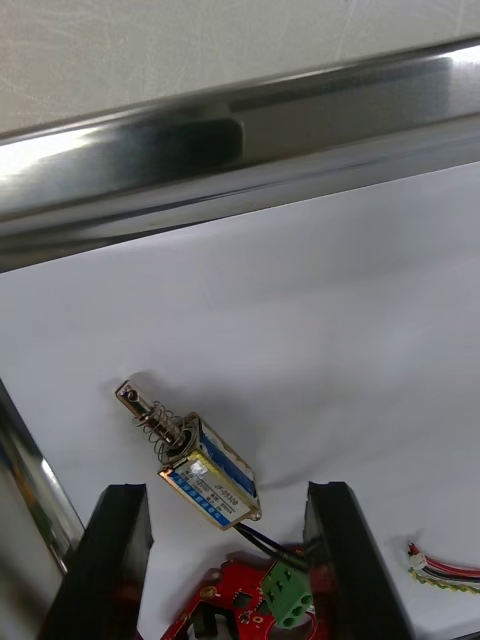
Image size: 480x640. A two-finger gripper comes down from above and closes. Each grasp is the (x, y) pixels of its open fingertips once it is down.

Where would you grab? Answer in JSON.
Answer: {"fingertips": [[138, 479], [237, 405]]}

